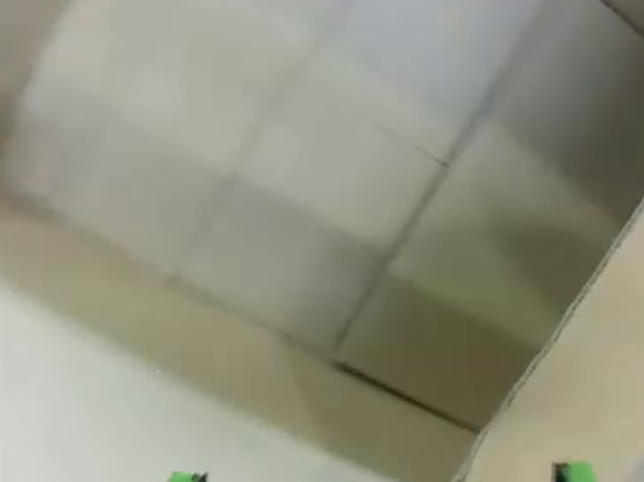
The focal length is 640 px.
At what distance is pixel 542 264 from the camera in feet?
1.104

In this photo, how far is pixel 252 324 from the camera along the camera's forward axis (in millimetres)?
340

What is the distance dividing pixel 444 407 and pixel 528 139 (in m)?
0.159

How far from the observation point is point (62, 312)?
0.250m

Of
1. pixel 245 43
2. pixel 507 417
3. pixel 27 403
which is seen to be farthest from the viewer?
pixel 245 43

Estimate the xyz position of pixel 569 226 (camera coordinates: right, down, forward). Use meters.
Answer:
(0.135, -0.010, 0.332)

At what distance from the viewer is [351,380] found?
341 millimetres

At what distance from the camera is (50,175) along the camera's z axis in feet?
1.051

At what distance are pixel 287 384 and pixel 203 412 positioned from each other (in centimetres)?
6.0

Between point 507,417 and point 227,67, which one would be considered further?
point 227,67

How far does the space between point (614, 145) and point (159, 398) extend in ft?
0.875

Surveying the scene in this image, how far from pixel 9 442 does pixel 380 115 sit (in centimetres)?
23.7

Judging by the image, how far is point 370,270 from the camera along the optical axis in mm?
336

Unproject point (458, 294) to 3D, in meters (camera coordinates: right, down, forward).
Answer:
(0.074, 0.029, 0.339)

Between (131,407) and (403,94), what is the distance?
198mm

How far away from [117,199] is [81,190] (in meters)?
0.021

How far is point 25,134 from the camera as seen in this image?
0.315m

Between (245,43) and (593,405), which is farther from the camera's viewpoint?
(245,43)

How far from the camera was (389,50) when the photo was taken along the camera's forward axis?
312 millimetres

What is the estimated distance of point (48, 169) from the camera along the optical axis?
320 mm

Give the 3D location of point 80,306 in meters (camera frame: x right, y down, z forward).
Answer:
(-0.106, 0.027, 0.263)

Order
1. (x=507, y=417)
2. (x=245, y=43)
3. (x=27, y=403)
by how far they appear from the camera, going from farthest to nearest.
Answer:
(x=245, y=43) → (x=27, y=403) → (x=507, y=417)

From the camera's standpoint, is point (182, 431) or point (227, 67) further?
point (227, 67)
